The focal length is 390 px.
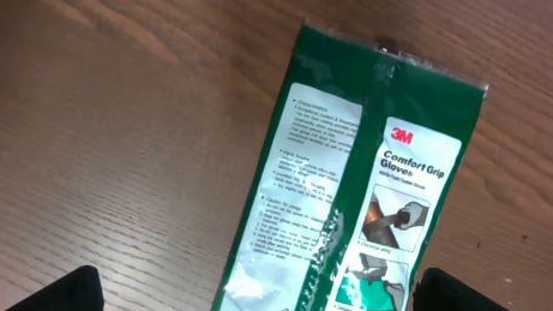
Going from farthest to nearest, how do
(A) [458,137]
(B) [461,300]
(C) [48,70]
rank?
(A) [458,137] → (C) [48,70] → (B) [461,300]

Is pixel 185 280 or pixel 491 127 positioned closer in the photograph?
pixel 185 280

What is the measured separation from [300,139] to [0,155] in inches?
7.78

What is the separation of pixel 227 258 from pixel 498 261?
0.676ft

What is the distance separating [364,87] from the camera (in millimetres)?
268

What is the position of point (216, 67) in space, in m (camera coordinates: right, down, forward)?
(-0.041, -0.060, 0.263)

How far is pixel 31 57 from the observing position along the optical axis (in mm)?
244

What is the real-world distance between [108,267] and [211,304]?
75mm

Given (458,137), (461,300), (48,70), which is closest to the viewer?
(461,300)

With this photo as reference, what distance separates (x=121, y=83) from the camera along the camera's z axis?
9.98 inches

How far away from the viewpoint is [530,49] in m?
0.30

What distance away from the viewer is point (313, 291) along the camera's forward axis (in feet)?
0.88

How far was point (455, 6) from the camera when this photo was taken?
287mm

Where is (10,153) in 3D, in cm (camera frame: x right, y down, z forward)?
(-17.5, -0.2, 24.5)

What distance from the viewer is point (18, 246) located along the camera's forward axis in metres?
0.25

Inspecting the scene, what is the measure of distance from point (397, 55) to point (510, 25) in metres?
0.09

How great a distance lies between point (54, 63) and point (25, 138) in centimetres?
5.3

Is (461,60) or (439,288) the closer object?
(439,288)

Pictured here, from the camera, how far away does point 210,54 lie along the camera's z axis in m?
0.26

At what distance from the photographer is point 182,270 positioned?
0.27 meters

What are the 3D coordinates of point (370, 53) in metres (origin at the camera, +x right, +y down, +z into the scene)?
(0.064, -0.070, 0.272)

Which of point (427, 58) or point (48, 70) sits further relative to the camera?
point (427, 58)

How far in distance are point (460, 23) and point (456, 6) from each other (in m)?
0.01
